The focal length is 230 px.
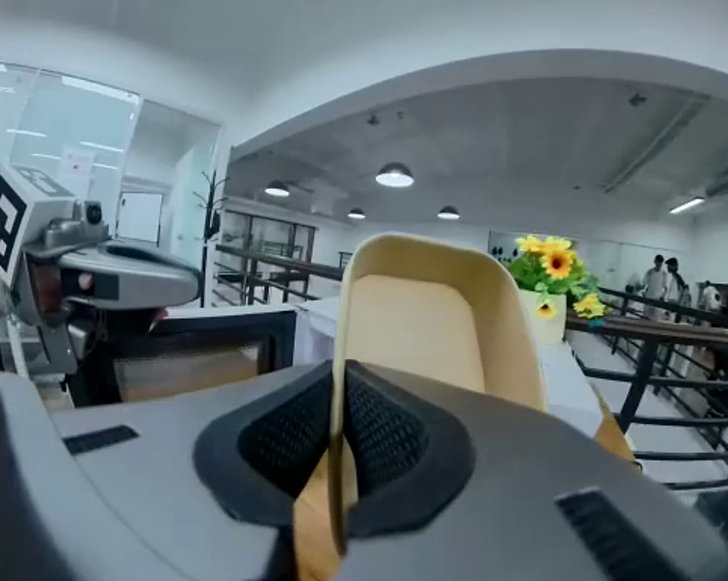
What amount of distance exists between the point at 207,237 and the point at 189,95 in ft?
5.11

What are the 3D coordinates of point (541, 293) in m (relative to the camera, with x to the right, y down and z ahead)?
(0.250, 0.012, 0.284)

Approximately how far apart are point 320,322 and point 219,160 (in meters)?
2.60

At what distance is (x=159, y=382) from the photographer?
0.785 feet

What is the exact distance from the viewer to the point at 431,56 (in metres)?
0.83

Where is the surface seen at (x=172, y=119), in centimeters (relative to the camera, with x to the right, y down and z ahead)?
(-201.5, -174.1, 150.4)

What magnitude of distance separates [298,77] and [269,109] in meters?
0.43

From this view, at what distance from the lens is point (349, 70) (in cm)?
112.1

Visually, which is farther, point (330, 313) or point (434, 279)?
point (330, 313)

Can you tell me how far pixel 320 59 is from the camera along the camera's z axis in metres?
1.26

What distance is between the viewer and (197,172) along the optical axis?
2088mm

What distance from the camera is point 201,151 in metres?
2.02

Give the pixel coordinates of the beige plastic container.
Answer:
(419, 328)

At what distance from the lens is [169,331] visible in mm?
233

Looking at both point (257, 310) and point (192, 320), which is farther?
point (257, 310)

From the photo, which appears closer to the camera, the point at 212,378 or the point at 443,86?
the point at 212,378

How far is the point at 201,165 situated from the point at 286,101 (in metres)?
1.36

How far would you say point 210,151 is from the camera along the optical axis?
75.41 inches
